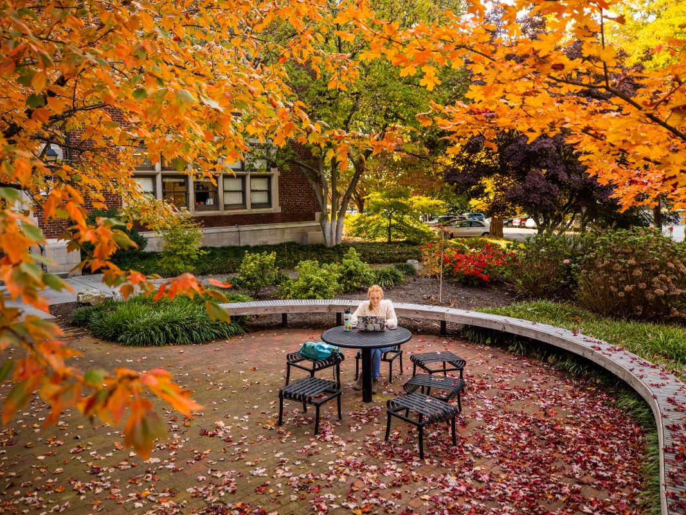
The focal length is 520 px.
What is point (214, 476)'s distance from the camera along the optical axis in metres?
4.45

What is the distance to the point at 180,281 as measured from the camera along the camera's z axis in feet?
7.98

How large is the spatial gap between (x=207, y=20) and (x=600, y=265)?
24.4ft

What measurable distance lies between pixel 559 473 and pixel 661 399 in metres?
1.47

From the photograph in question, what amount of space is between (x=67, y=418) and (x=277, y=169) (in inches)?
605

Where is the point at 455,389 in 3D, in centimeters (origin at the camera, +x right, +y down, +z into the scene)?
(118, 138, 549)

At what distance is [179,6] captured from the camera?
521cm

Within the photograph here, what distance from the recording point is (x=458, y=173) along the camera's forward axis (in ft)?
58.4

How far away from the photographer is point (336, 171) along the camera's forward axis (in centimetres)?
2034

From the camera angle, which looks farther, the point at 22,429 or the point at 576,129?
the point at 22,429

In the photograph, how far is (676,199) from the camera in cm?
536

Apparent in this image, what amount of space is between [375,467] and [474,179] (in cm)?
1402

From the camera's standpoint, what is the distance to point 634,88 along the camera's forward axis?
15017 mm

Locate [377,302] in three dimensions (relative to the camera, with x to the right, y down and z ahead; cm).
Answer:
(44, 57, 661)

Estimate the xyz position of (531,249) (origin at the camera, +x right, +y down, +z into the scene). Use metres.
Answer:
(4.06, -0.17, 11.28)

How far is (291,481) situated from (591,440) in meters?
2.93

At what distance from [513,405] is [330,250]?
13.9 metres

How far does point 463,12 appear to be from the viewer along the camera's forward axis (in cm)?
1934

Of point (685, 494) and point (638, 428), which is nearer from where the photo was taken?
point (685, 494)

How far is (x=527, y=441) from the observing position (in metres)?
5.05

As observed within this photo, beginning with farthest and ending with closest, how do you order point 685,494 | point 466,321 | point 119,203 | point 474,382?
point 119,203 → point 466,321 → point 474,382 → point 685,494

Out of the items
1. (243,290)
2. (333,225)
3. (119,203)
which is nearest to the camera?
(243,290)

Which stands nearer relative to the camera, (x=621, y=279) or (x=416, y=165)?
(x=621, y=279)
